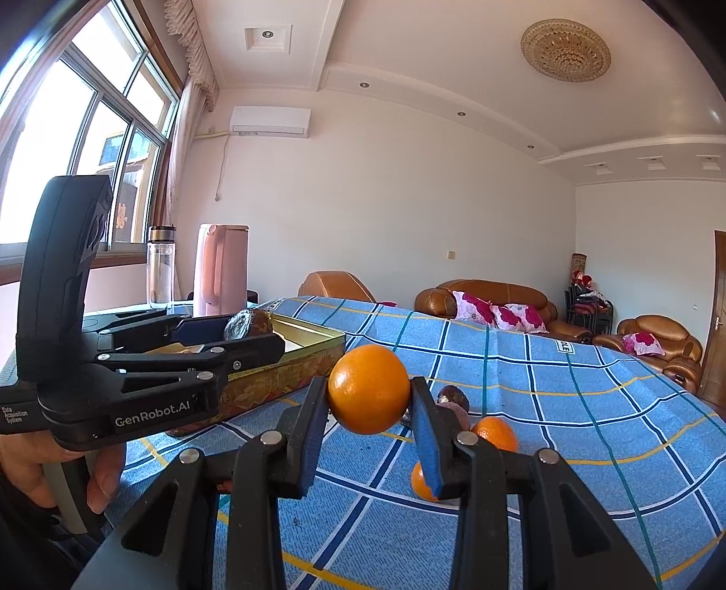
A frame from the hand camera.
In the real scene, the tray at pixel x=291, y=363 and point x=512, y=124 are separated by 368 cm, point to point.
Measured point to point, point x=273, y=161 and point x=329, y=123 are 70 cm apart.
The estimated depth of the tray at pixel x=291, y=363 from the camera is 31 cm.
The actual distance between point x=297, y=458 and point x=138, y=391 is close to 7 cm.
